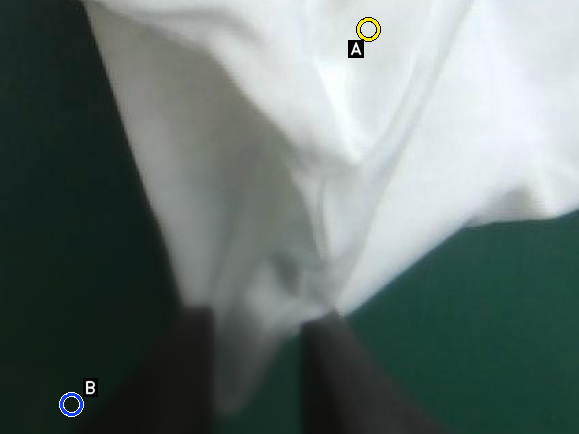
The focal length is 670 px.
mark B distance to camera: 0.155 m
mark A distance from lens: 0.094 m
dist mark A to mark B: 0.111 m
